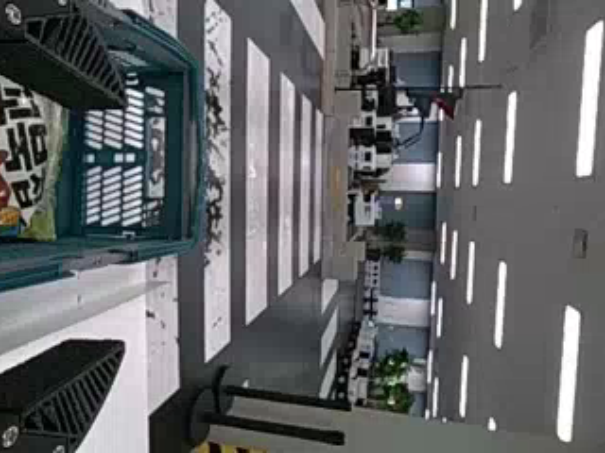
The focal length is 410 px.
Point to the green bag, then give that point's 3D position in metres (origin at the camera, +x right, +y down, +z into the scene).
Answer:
(19, 157), at (-0.245, -0.060, 0.338)

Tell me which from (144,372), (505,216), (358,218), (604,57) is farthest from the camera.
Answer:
(358,218)

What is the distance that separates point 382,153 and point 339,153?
2808 mm

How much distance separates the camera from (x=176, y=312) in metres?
2.186

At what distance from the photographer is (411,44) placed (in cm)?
1358.0

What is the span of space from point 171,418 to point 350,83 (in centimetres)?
591.0

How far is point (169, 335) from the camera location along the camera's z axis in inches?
83.47

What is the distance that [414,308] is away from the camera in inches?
562.46

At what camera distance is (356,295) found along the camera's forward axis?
1421.9cm

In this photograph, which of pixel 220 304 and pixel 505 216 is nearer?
pixel 220 304

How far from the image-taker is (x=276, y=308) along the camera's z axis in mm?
4211

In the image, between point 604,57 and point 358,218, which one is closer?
point 604,57

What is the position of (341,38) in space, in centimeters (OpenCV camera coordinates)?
(67.7, -334.6, 729.5)

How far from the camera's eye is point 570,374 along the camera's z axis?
3708 millimetres

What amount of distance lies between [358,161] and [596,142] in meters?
5.861

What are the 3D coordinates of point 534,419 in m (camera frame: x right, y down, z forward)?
(2.493, 2.098, 4.557)

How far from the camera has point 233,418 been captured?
240.9cm

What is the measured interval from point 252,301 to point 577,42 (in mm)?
3805
